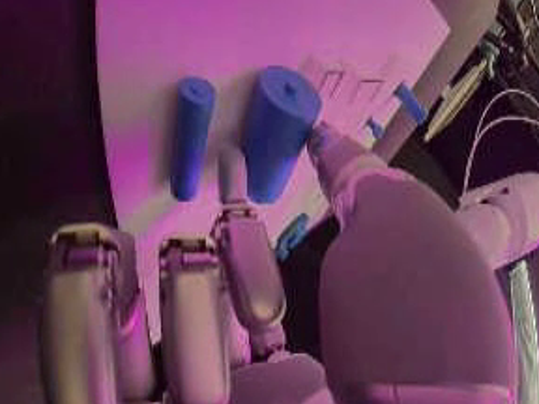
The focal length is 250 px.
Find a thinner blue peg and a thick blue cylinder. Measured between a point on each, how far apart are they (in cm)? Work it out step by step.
Thinner blue peg: pixel (191, 133), depth ≈ 9.3 cm
Thick blue cylinder: pixel (279, 126), depth ≈ 12.0 cm
Offset across the image ≈ 3.5 cm
Depth offset = 12.0 - 9.3 = 2.7 cm
Straight-line distance = sqrt(offset across the image^2 + depth offset^2) = sqrt(3.5^2 + 2.7^2) = 4.4 cm
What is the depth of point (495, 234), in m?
0.303
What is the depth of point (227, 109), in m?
0.121
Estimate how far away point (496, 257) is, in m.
0.304
